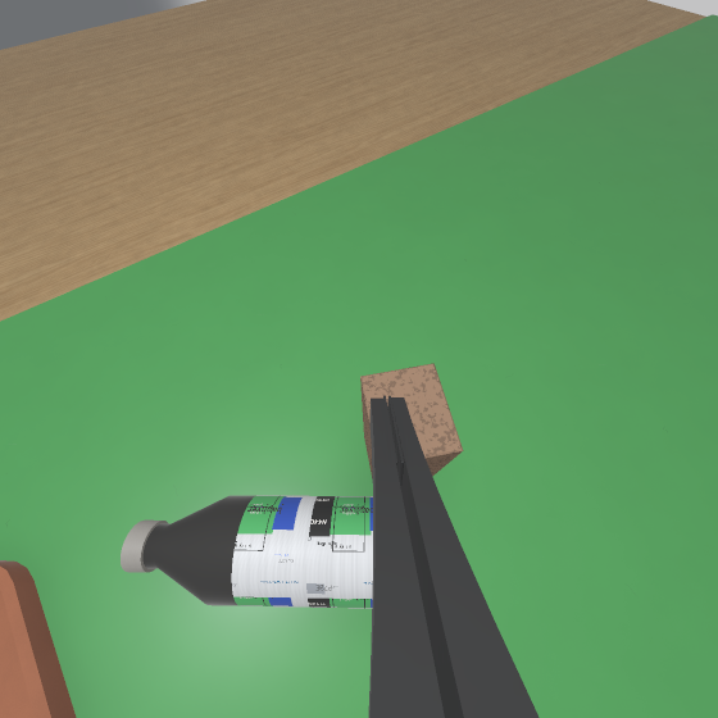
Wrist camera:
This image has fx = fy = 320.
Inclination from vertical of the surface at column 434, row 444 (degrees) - 90°
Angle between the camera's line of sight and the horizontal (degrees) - 62°
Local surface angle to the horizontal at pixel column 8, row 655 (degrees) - 0°
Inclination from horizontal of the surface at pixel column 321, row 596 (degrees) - 50°
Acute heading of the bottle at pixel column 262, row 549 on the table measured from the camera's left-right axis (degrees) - 0°
